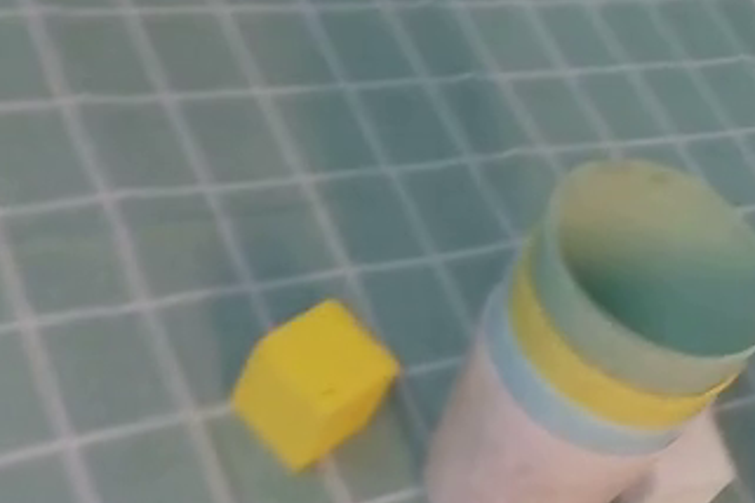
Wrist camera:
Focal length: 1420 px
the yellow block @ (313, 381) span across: 4.9 cm
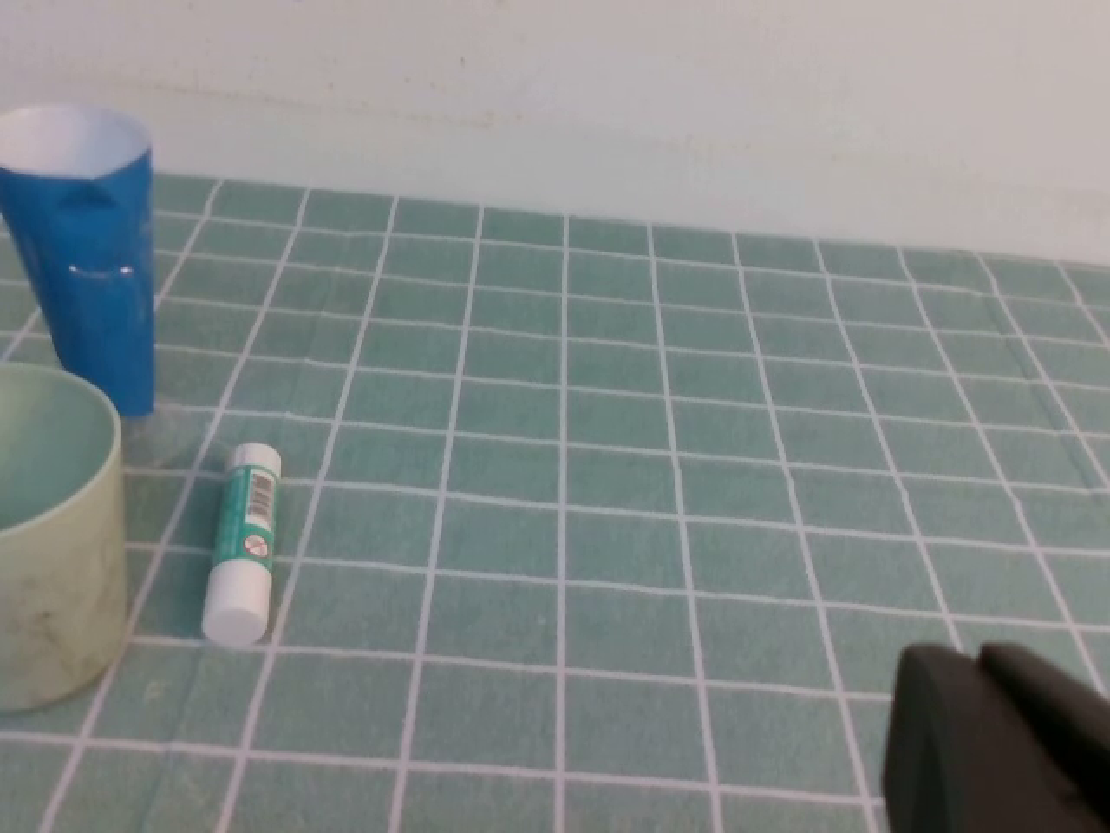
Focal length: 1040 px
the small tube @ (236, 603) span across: 1.8 cm
